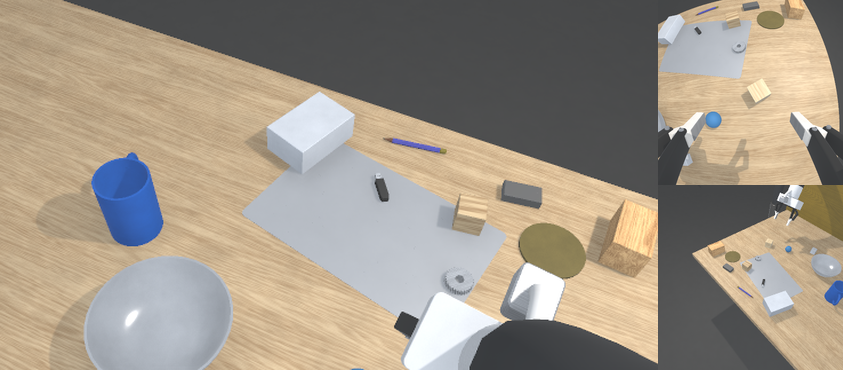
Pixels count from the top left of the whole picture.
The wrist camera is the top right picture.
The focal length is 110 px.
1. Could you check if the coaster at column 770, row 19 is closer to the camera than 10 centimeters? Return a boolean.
false
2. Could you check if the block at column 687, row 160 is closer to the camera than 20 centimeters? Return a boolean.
false
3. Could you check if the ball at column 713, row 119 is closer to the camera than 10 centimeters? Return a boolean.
false
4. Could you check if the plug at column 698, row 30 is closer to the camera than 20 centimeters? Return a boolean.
false
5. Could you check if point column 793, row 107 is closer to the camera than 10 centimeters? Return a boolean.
false
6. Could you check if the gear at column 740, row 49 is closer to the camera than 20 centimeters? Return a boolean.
false
